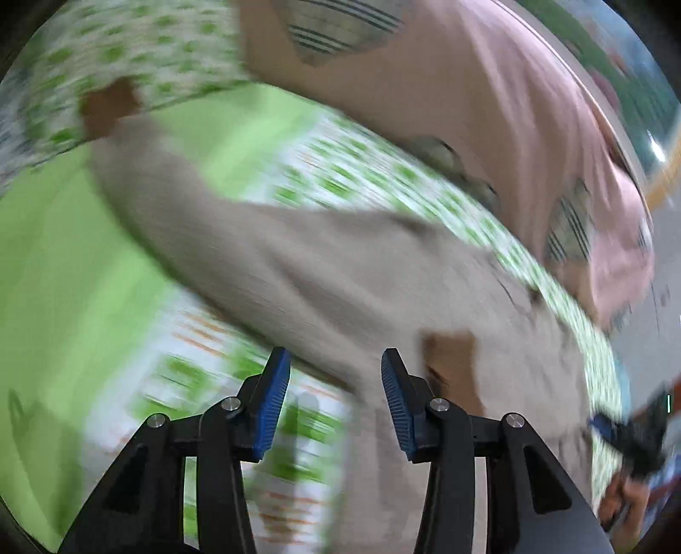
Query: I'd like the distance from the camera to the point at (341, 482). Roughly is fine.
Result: Estimated at 12 cm.
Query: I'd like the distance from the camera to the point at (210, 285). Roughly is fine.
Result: Estimated at 15 cm.
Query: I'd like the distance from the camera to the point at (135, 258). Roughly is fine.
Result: Estimated at 14 cm.
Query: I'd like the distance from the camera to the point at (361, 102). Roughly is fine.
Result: Estimated at 32 cm.
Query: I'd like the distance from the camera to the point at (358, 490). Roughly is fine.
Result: Estimated at 12 cm.
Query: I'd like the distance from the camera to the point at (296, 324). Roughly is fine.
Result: Estimated at 16 cm.
